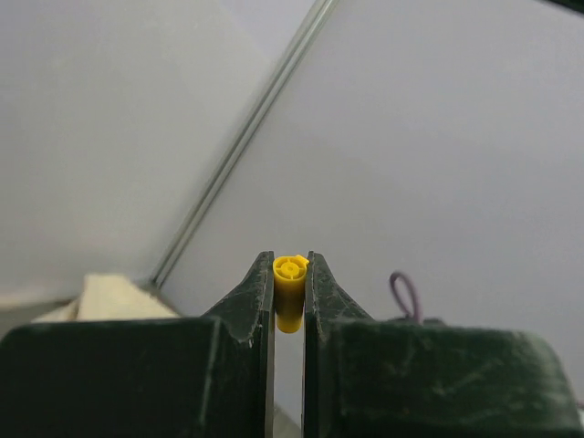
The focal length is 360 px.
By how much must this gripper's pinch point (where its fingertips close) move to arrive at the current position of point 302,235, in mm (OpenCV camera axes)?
(25, 16, 633)

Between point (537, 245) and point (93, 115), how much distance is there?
764mm

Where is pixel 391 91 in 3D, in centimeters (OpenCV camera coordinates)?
(20.3, -26.4, 73.1)

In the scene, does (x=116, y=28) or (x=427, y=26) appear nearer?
(x=116, y=28)

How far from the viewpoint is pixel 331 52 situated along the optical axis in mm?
775

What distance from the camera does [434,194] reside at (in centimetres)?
69.5

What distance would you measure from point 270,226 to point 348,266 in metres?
0.195

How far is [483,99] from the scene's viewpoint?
67.2 centimetres

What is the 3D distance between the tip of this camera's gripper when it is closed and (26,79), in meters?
0.458

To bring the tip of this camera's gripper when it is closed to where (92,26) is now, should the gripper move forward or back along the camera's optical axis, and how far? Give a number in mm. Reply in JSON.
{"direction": "forward", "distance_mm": 299}

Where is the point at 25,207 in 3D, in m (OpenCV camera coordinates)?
(-0.386, -0.019, 0.512)

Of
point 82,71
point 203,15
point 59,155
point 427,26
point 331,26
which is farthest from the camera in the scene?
point 331,26

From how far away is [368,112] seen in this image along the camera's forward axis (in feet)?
2.442

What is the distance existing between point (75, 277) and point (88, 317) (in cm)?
17.0

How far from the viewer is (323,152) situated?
30.46 inches

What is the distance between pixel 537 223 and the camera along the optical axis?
0.634m

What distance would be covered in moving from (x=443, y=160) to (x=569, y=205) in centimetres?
22.6

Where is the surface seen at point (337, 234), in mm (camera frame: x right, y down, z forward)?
(95, 30, 757)

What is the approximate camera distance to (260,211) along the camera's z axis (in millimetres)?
818

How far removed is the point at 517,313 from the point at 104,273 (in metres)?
0.803

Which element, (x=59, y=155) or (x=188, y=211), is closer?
(x=59, y=155)

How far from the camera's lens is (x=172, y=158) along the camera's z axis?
2.296ft

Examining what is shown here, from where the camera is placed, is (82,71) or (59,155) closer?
(82,71)

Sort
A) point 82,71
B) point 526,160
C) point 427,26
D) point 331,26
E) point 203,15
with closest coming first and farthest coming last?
point 82,71 → point 203,15 → point 526,160 → point 427,26 → point 331,26

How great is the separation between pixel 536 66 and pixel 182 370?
0.817 metres

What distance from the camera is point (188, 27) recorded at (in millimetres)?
560

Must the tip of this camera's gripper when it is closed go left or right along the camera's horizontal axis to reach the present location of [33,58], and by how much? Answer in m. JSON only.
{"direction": "left", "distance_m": 0.303}
